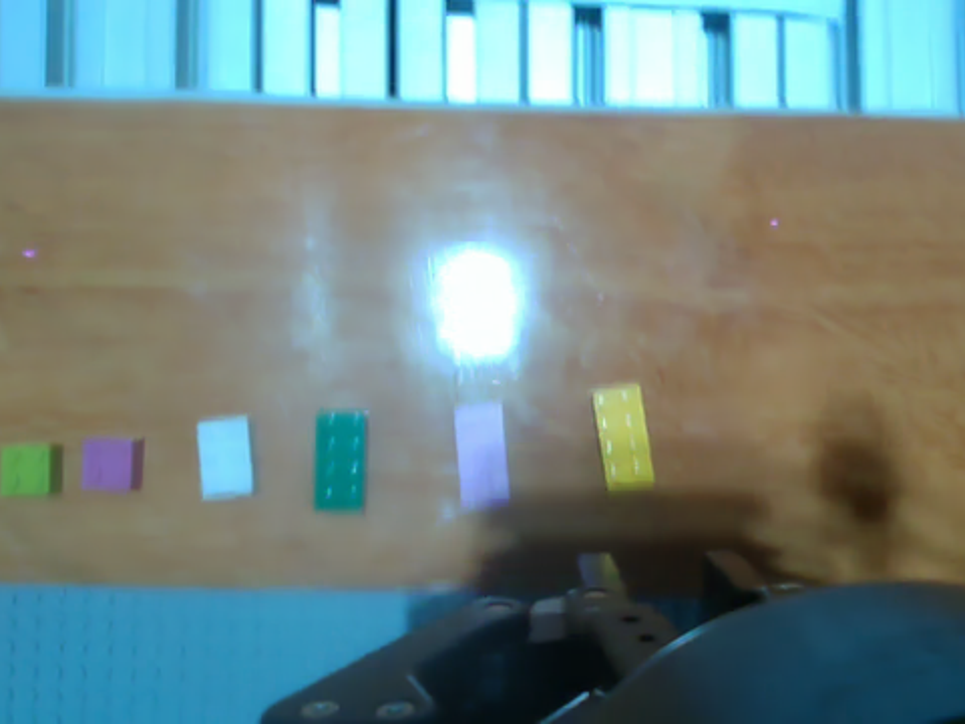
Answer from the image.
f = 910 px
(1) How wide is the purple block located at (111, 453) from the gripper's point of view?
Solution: From the image, the width of the purple block located at (111, 453) is estimated at 1.8 cm.
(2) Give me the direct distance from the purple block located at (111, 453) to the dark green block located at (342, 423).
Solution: The distance from the purple block located at (111, 453) to the dark green block located at (342, 423) is 7.5 cm.
